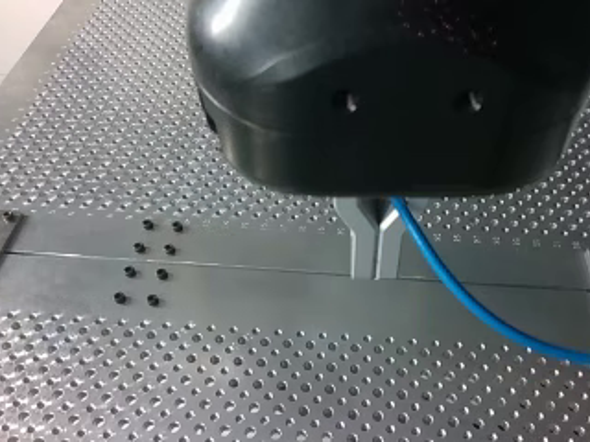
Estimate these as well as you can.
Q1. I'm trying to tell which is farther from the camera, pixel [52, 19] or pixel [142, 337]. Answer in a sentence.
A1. Pixel [52, 19], it's more distant.

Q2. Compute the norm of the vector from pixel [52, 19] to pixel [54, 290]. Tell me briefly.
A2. 0.506 metres

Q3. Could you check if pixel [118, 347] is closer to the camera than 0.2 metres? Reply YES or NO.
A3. NO

